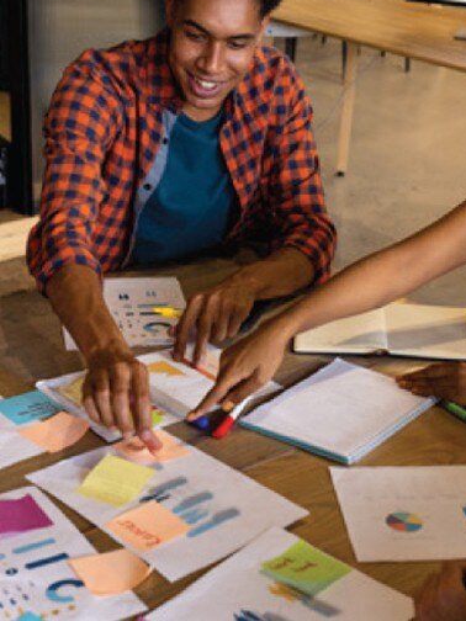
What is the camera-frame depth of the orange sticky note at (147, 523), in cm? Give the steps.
Edges: (106, 525), (188, 529)
Real span parallel to the image plane ≈ 9.1 cm
Span in the image = √((188 − 106)² + (529 − 525)²) = 82 px
Focal length ≈ 1190 px
Depth = focal length × real span ÷ span in the image = 1190 × 9.1 ÷ 82 = 132.1 cm
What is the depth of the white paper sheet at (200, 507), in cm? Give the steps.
Edges: (27, 477), (306, 516)
Real span parallel to the image plane ≈ 32.0 cm
Span in the image = √((306 − 27)² + (516 − 477)²) = 282 px
Depth = focal length × real span ÷ span in the image = 1190 × 32.0 ÷ 282 = 135.0 cm
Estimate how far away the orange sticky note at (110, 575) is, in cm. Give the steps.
Edges: (78, 578), (149, 565)
Real span parallel to the image plane ≈ 7.4 cm
Span in the image = √((149 − 78)² + (578 − 565)²) = 72 px
Depth = focal length × real span ÷ span in the image = 1190 × 7.4 ÷ 72 = 122.3 cm
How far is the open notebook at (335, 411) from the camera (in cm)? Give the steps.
Edges: (238, 423), (433, 401)
Real span parallel to the image plane ≈ 25.9 cm
Span in the image = √((433 − 238)² + (423 − 401)²) = 196 px
Depth = focal length × real span ÷ span in the image = 1190 × 25.9 ÷ 196 = 157.2 cm
